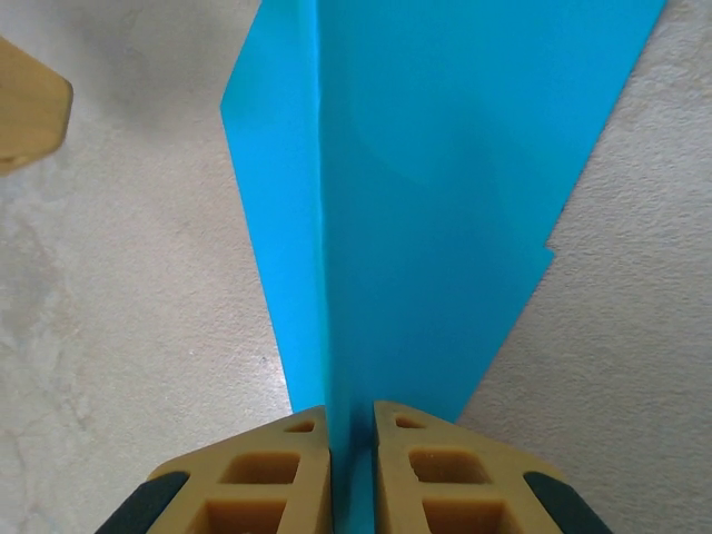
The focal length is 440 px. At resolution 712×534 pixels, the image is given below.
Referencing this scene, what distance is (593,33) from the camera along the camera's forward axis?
0.083 m

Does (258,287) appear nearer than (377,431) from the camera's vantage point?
No

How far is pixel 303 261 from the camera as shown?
0.113 meters

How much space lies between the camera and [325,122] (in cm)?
11.0

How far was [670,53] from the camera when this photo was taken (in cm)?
8.0

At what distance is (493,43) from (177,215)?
101 millimetres

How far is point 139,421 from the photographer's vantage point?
139 millimetres

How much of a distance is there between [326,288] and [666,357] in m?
0.070

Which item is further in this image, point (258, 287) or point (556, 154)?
point (258, 287)

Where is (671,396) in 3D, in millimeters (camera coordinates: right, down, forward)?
(56, 23, 77)

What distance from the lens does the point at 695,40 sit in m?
0.078

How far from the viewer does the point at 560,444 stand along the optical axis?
0.084m

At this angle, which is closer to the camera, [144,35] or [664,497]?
[664,497]

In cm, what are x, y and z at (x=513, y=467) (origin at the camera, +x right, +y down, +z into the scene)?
(2.4, 3.0, 6.5)

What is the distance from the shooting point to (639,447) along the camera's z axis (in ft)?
0.256

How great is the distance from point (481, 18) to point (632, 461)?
0.303 ft

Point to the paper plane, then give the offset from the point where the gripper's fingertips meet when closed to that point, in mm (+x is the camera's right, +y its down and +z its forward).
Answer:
[445,167], offset (19, -55, 1)
